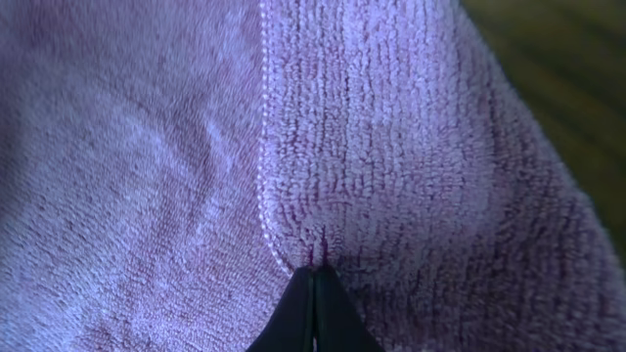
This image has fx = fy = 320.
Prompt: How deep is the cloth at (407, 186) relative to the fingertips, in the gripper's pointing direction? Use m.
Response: 0.015 m

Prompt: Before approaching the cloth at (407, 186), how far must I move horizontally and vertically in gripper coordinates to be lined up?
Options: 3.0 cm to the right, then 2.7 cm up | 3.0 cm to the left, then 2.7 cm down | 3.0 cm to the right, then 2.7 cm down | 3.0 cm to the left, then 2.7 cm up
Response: 3.0 cm to the right, then 2.7 cm up

